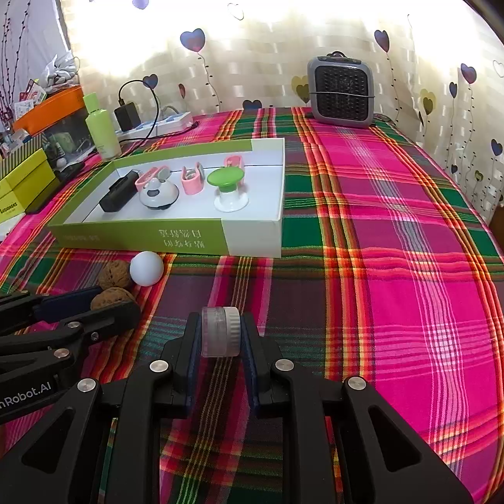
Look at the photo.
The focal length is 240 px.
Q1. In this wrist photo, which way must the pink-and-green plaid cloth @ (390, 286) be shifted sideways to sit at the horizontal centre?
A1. left

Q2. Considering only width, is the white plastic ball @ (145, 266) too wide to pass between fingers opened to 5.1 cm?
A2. nope

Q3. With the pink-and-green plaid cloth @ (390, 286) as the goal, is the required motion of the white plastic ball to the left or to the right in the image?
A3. right

